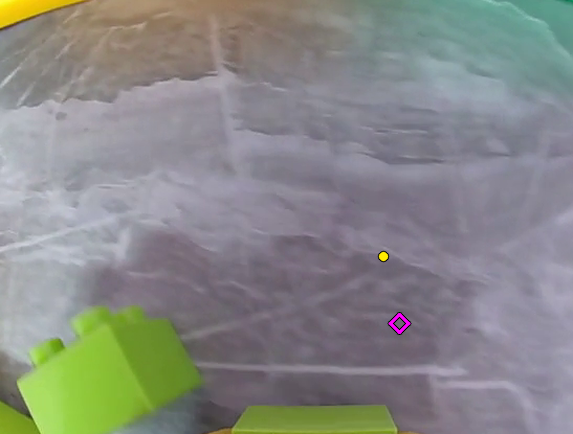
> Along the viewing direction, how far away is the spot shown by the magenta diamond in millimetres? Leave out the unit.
100
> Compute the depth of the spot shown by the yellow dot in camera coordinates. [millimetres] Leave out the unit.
103
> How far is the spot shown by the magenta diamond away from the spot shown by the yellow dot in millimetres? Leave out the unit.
17
